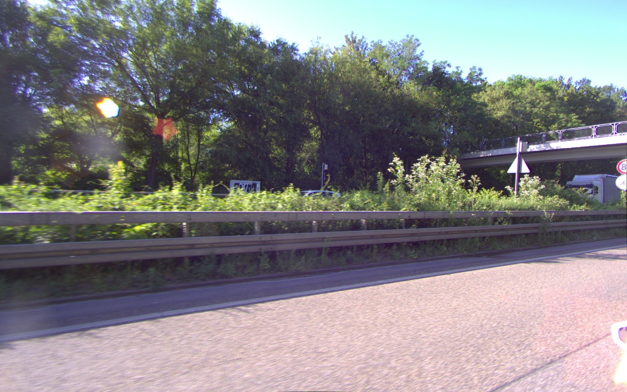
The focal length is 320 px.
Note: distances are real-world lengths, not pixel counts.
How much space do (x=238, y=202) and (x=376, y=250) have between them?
3441mm

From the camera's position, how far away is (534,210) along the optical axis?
11713 mm

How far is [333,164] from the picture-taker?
26897 millimetres

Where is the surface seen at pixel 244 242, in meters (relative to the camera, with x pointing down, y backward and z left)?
(0.78, -5.93, 1.32)

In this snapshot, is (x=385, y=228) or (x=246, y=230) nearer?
(x=246, y=230)

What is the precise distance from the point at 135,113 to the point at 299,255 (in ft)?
59.5

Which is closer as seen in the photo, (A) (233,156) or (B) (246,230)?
(B) (246,230)

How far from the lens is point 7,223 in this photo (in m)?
4.39

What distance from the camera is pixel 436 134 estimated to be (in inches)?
1220

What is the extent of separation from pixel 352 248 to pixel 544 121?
42.7 meters

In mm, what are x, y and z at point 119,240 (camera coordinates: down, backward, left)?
(621, -4877, 2976)

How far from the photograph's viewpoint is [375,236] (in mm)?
7529

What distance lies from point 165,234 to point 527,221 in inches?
441

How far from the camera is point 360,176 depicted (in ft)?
115

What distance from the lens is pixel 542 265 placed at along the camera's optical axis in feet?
24.5

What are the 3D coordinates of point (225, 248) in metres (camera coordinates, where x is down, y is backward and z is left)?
(0.86, -5.73, 1.61)

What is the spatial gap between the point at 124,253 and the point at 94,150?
21.8m

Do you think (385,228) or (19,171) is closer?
(385,228)

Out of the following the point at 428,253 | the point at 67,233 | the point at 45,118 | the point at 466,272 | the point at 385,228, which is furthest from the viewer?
the point at 45,118

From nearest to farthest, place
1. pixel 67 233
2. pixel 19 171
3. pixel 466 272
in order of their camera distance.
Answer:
pixel 67 233 → pixel 466 272 → pixel 19 171

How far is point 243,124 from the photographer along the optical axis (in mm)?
23324

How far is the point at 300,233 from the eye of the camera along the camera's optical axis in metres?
6.46

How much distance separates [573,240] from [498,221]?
12.4 feet
